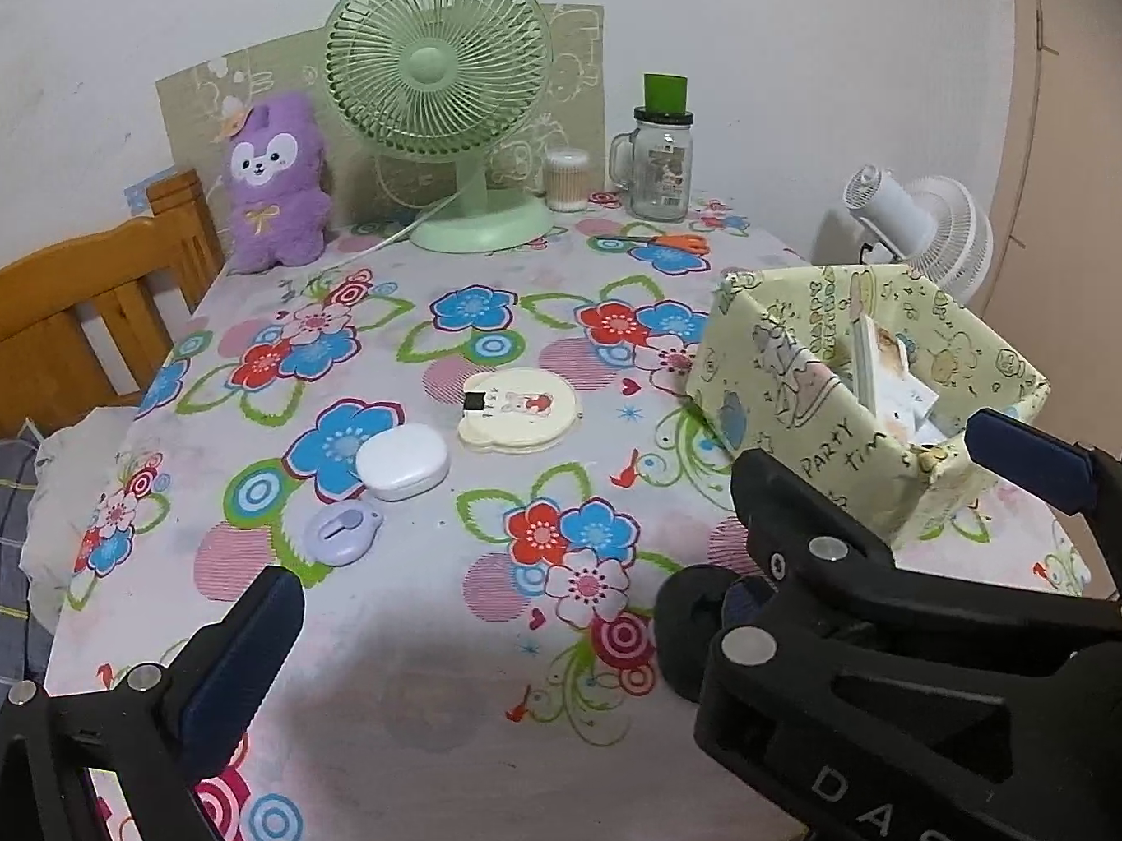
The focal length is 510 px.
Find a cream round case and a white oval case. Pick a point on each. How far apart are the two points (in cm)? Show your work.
Cream round case: pixel (520, 411), depth ≈ 31.7 cm
White oval case: pixel (403, 462), depth ≈ 28.3 cm
Offset across the image ≈ 7.3 cm
Depth offset = 31.7 − 28.3 = 3.4 cm
Distance = √(offset across the image² + depth offset²) = √(7.3² + 3.4²) = 8.1 cm
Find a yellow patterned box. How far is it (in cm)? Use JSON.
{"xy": [833, 427], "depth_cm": 18.7}
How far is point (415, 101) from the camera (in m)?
0.377
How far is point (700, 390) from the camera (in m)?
0.299
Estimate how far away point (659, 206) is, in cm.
55.6
